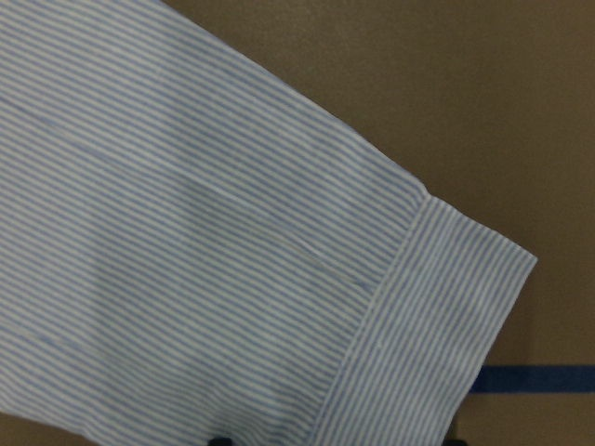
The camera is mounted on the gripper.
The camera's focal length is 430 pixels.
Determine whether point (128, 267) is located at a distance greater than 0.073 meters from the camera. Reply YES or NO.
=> YES.
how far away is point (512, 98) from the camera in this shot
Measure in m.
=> 0.141
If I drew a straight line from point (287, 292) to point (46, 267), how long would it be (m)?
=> 0.081
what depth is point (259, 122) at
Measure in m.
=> 0.142
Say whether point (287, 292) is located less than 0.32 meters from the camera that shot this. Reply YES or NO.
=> YES.
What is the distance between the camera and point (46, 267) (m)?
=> 0.143
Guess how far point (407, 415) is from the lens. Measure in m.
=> 0.144
